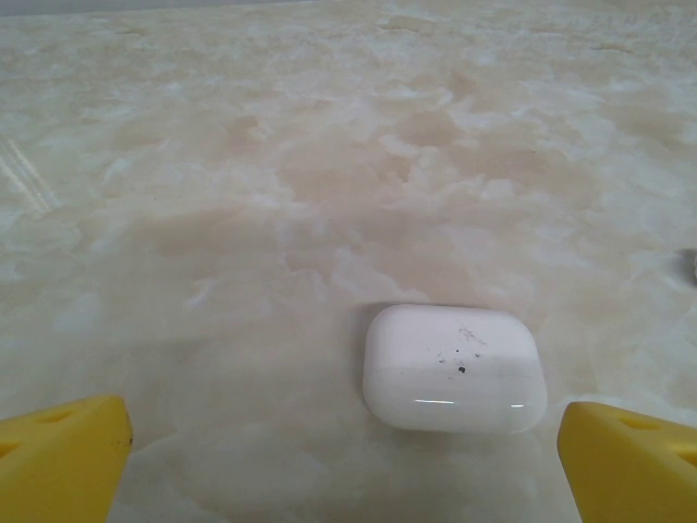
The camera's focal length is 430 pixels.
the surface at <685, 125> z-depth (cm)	25
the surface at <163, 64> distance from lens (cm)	31
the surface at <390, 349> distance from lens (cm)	14
